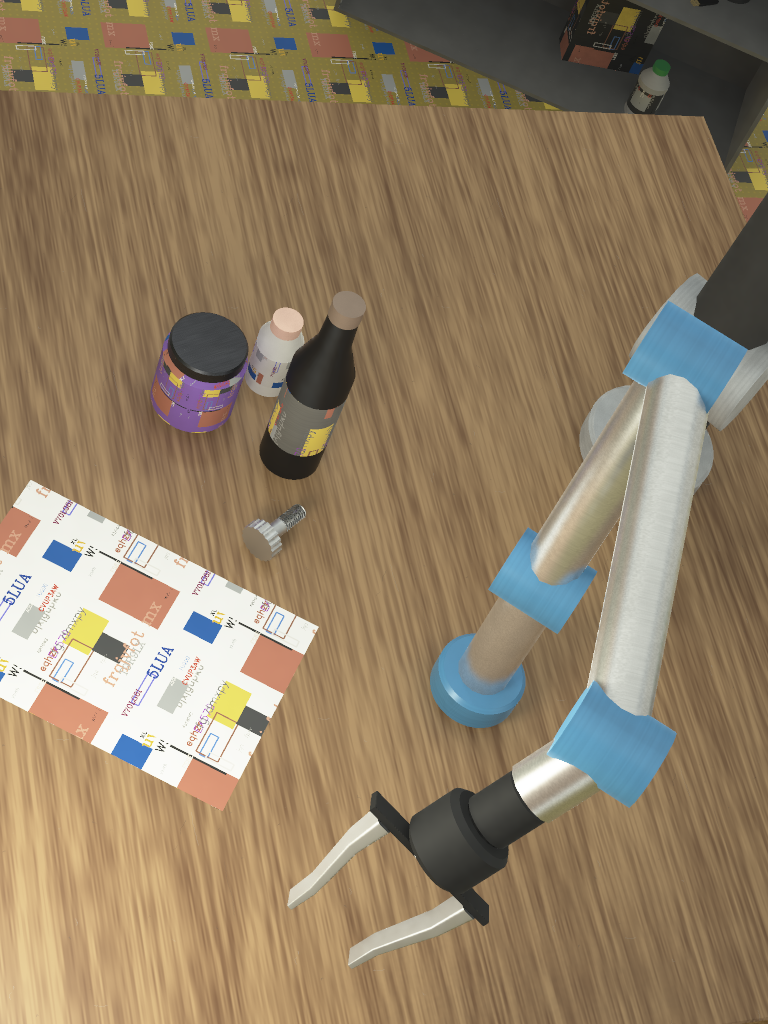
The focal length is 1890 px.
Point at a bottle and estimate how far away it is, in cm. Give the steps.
Position in the image: (313, 393)
Edges: (287, 373), (347, 396)
Size in the image = sqrt((347 - 287)^2 + (396 - 373)^2) = 64 px
Physical size ≈ 5.8 cm
Distance = focal length * physical size / size in the image = 1890 * 5.8 / 64 = 171.3 cm
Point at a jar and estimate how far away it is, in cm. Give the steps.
Position in the image: (199, 372)
Edges: (180, 429), (218, 315)
Size in the image = sqrt((218 - 180)^2 + (429 - 315)^2) = 120 px
Physical size ≈ 11.6 cm
Distance = focal length * physical size / size in the image = 1890 * 11.6 / 120 = 182.7 cm
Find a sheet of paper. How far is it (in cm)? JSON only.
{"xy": [138, 646], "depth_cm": 166.7}
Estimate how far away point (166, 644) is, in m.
1.676
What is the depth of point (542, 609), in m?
1.556
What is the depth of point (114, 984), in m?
1.495
